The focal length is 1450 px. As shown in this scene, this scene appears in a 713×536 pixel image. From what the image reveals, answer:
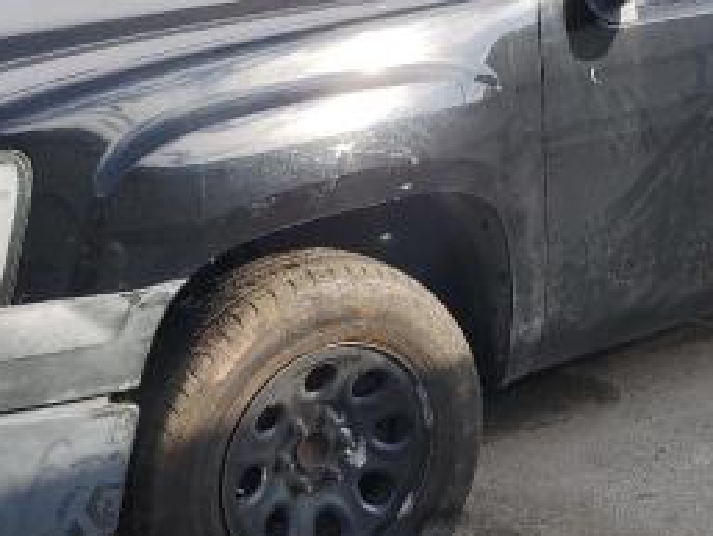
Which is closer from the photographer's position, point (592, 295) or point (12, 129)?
point (12, 129)

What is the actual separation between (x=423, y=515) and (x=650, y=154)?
1.01m

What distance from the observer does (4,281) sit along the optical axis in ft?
8.43

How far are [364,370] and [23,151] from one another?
0.88m

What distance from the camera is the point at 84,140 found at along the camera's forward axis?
259cm

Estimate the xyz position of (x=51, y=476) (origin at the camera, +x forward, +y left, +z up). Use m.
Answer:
(2.64, 0.54, -0.37)

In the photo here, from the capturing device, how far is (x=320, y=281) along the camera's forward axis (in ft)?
9.55

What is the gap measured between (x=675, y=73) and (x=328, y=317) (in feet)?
3.73

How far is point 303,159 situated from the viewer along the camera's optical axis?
2804mm

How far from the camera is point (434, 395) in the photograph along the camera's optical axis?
10.3ft

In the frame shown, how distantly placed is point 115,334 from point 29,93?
0.46m

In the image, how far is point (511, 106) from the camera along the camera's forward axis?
3.14m

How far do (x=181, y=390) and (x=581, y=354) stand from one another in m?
1.23

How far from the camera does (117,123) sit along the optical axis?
8.61ft

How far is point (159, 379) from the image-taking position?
111 inches

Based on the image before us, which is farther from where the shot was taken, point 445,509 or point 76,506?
point 445,509

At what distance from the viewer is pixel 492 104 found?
10.2 ft

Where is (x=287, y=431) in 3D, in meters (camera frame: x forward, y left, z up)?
(2.98, 0.14, -0.33)

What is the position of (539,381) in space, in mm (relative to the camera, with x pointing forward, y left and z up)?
(4348, -551, -341)

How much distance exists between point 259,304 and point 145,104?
454 millimetres

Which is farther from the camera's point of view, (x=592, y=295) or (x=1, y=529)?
(x=592, y=295)
